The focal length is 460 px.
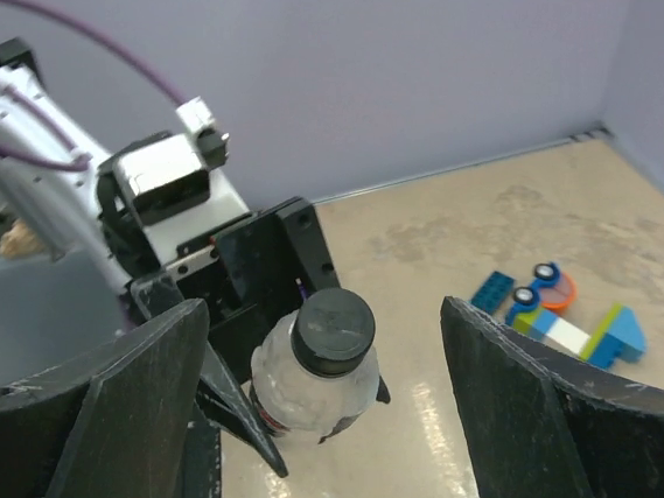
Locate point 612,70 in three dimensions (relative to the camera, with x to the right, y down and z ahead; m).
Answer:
(0.495, -0.315, 0.810)

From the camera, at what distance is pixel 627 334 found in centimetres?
52.0

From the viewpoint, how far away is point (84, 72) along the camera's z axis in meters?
0.654

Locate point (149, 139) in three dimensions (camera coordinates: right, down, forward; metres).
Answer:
(-0.093, -0.056, 0.232)

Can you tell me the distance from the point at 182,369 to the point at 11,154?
381 mm

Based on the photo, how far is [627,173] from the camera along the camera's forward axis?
75.2 centimetres

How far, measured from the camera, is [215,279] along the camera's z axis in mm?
275

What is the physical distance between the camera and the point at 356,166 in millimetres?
851

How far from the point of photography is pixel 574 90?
0.823 meters

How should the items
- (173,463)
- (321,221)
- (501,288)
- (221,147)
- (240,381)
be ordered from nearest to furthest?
(173,463) < (221,147) < (240,381) < (501,288) < (321,221)

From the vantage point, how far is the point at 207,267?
0.880ft

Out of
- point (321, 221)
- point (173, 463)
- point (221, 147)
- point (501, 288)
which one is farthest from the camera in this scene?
point (321, 221)

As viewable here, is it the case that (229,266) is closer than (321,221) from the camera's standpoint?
Yes

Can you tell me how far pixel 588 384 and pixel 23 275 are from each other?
3.078ft

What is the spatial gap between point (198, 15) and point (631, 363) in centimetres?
70.7

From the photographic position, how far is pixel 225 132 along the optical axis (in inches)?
29.76

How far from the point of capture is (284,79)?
2.346 feet

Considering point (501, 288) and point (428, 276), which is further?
point (428, 276)

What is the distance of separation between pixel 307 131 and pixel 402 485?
555mm

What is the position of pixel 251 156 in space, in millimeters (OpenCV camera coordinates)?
(-140, -160, 797)

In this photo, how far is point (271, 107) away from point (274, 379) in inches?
24.29

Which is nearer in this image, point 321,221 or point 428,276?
point 428,276

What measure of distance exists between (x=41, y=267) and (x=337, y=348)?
32.71 inches
